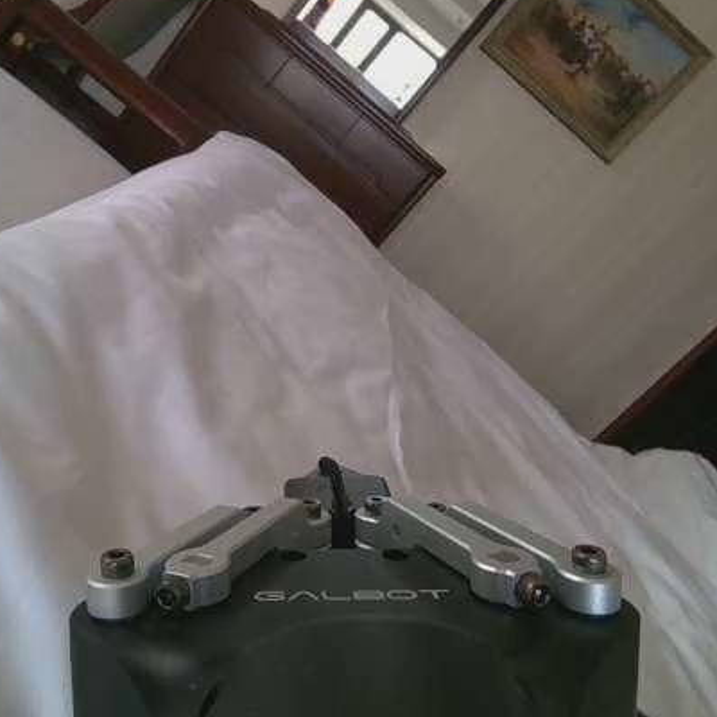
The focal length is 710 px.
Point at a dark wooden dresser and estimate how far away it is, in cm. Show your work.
Position in the image: (235, 67)
Edges: (184, 28), (414, 203)
Size in the image = sqrt((414 - 184)^2 + (203 - 28)^2) = 289 px
Physical size ≈ 113.9 cm
Depth = focal length * physical size / size in the image = 710 * 113.9 / 289 = 279.8 cm
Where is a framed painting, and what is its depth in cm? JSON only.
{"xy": [597, 49], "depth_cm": 309.5}
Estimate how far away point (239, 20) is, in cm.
272.9
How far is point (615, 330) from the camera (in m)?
3.451
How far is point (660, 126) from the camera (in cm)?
317.8
